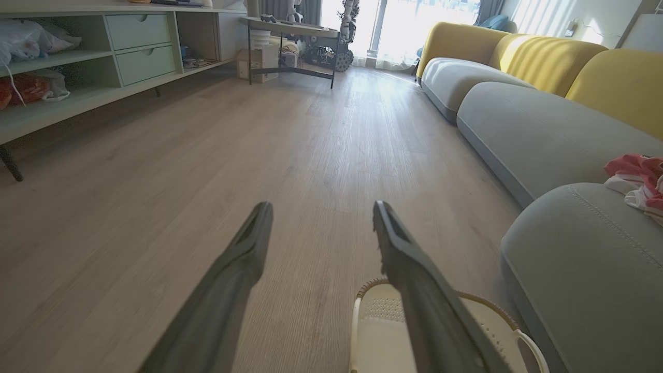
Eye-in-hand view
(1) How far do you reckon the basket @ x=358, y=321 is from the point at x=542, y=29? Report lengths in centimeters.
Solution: 319
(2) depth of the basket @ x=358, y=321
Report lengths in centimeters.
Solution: 41
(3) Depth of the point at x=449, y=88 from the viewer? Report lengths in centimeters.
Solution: 186
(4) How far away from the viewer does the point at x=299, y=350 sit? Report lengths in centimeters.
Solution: 51
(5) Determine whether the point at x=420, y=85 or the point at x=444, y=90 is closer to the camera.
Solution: point at x=444, y=90
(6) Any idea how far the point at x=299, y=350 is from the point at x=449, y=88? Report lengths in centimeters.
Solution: 194
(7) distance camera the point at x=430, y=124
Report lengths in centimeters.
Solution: 184
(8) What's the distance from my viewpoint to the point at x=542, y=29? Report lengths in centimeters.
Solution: 229
